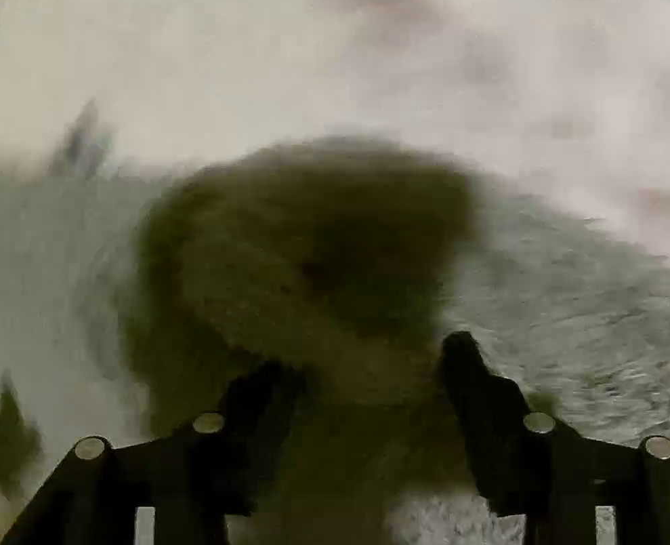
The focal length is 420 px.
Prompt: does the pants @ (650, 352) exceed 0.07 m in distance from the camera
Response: yes

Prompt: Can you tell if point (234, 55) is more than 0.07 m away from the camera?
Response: yes

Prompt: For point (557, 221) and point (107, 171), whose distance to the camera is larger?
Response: point (107, 171)

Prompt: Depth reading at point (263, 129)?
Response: about 0.147 m

